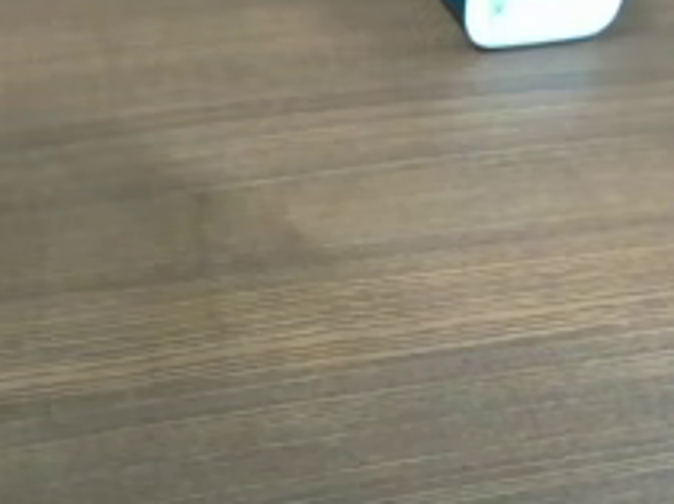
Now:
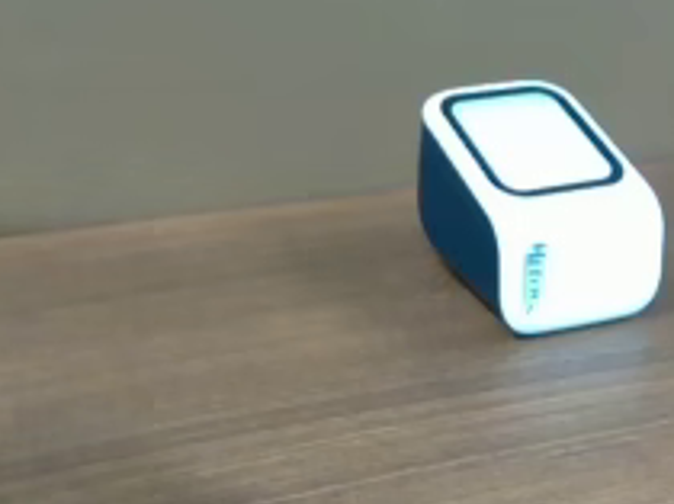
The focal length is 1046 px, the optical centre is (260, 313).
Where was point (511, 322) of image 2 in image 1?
[474, 35]
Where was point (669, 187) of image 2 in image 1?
out of view
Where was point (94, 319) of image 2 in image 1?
[79, 0]
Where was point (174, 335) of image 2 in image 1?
[155, 22]
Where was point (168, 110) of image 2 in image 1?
out of view
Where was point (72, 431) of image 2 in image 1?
[57, 110]
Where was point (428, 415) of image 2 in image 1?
[383, 118]
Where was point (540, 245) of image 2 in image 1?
out of view
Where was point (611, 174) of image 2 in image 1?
out of view
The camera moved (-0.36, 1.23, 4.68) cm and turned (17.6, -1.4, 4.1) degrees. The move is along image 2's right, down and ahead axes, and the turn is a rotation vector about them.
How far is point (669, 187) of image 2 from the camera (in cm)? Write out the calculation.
In image 1: out of view, so can't triangulate
Depth ≈ 64.9 cm
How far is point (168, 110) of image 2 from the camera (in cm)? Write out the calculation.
In image 1: out of view, so can't triangulate
Depth ≈ 60.6 cm
